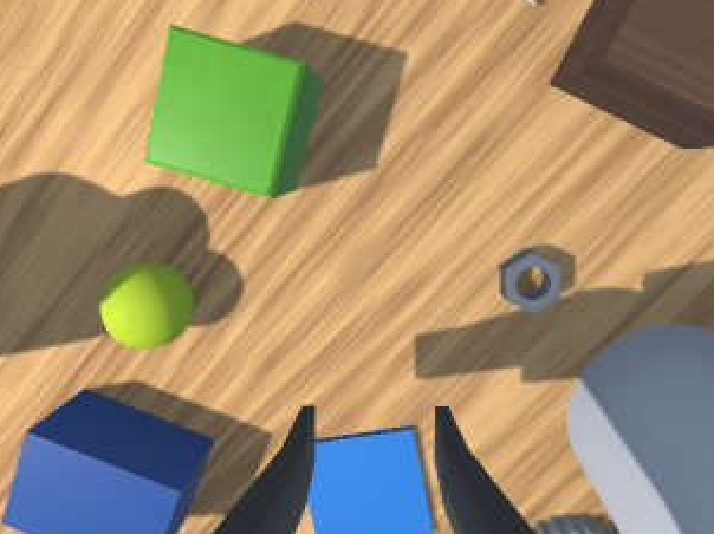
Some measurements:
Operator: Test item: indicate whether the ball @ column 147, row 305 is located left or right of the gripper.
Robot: left
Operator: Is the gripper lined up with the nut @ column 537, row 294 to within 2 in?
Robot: No.
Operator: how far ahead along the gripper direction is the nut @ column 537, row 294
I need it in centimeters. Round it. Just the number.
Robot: 4
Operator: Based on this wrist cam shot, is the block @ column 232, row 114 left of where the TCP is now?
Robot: Yes.
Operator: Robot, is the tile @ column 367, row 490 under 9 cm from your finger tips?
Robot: Yes.
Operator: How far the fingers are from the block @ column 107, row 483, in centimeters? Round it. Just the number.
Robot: 10
